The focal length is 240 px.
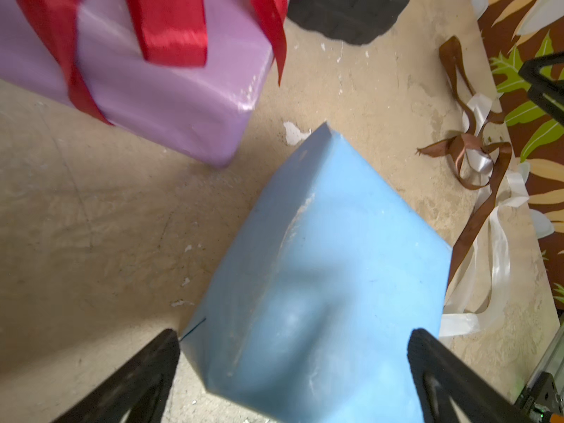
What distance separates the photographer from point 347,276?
120mm

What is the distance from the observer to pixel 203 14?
85mm

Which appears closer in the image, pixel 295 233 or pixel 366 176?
pixel 295 233

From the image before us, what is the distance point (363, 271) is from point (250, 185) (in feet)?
0.351

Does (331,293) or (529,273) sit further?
(529,273)

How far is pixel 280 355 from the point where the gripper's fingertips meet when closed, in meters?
0.009

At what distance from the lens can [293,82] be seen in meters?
0.227

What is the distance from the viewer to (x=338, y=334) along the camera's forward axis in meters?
0.112

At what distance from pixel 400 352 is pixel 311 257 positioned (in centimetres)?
7.5

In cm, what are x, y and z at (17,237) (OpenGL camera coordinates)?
(-13.3, -1.2, -12.9)

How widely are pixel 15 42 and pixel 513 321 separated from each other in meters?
0.593

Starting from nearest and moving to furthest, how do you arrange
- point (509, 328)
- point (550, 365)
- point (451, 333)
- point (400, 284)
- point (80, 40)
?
point (80, 40) < point (400, 284) < point (451, 333) < point (509, 328) < point (550, 365)

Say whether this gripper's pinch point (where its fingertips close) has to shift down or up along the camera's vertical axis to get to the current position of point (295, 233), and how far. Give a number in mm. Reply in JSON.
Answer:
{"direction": "up", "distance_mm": 40}

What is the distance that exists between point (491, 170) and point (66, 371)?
0.526 m

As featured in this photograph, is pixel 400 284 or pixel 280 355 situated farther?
pixel 400 284

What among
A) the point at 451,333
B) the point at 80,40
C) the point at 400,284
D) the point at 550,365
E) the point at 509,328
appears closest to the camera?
the point at 80,40

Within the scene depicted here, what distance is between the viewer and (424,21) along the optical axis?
376 mm

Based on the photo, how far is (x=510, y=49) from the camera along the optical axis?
500 millimetres

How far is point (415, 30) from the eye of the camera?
0.356 metres

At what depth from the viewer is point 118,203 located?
150mm

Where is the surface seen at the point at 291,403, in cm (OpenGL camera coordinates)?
(0.4, -7.3, -9.7)

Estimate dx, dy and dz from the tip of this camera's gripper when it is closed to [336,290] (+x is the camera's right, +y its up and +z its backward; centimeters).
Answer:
(2.1, 1.3, -2.0)

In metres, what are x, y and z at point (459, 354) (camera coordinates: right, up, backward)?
(0.219, -0.166, -0.280)

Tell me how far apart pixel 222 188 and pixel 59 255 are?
9.6cm

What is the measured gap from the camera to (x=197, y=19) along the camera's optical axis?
84 millimetres

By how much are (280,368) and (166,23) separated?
125 mm

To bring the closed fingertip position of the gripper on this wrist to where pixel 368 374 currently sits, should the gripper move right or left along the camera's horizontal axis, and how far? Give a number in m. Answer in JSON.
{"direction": "right", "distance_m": 0.037}
